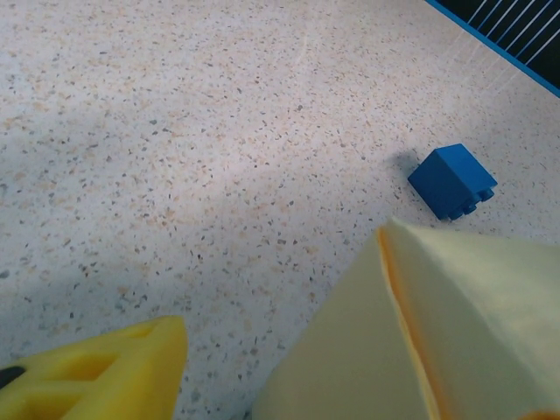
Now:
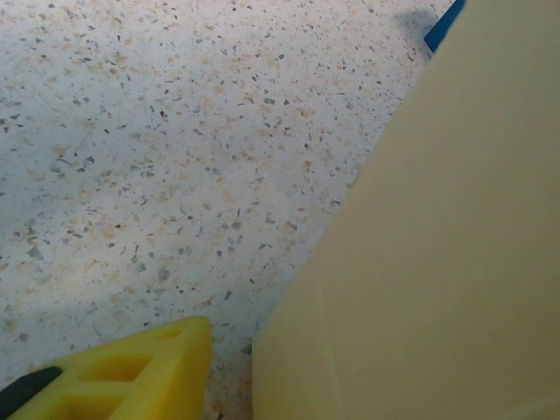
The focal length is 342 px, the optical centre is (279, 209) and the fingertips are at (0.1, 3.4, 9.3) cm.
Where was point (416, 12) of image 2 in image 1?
[400, 156]
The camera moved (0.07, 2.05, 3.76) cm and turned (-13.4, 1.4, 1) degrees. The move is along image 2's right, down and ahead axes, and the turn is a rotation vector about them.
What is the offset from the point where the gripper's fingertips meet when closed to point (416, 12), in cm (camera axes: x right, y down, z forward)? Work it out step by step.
Same point in image 1: (400, 156)
Lens distortion: small
Corrected for the turn = (400, 156) rotated by (13.4, -1.4, -1) degrees = (397, 68)
Disparity in y = 68 - 12 = 56 px
Pixels from centre = 68 - 209 = -141 px
Depth = (focal length * move down - pixels from centre * move ahead) / disparity = (342 * 2.05 - (-141) * 3.76) / 56 = (701.1 - (-530.16)) / 56 = 1231.26 / 56 = 22.0 cm
Right of the camera: about 8.9 cm
Down from the camera: about -12.8 cm
Offset = (right, down, depth) - fingertips = (8.9, -12.8, 22.0) - (0.1, 3.4, 9.3) = (8.8, -16.2, 12.7) cm
Would the fingertips close on that exact spot? no
